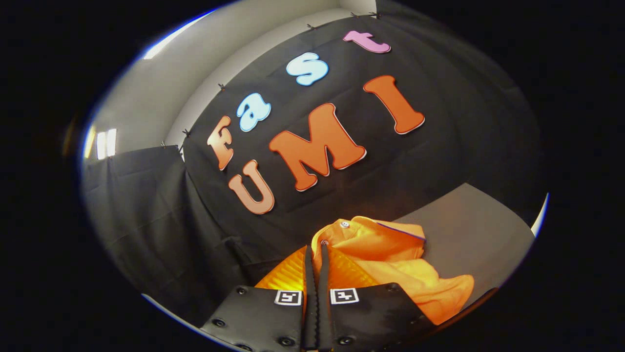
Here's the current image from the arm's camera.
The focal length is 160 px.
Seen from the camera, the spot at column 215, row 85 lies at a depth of 98.2 cm.
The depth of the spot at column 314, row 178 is 76.0 cm.
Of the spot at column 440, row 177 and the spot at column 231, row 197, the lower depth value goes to the spot at column 440, row 177.
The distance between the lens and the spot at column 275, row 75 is 75.5 cm.
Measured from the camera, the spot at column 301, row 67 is 68.9 cm away.
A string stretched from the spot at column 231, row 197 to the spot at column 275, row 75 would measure 97.9 cm.
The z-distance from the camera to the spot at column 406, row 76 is 52.0 cm.
